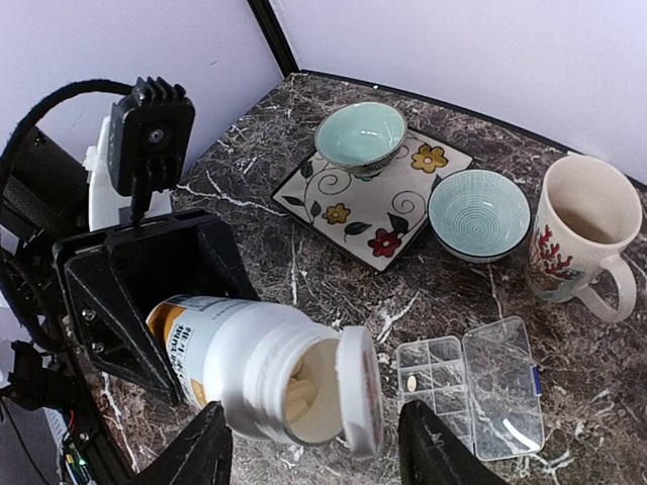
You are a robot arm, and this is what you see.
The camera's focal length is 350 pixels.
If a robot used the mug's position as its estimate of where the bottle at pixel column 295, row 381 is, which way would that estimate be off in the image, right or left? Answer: Right
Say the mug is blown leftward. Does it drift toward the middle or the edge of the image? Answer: The middle
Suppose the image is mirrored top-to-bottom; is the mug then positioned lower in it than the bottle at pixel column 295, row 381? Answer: Yes
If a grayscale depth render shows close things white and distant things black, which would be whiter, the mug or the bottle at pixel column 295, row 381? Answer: The bottle
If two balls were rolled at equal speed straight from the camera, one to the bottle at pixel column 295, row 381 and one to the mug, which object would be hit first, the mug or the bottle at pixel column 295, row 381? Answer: The bottle
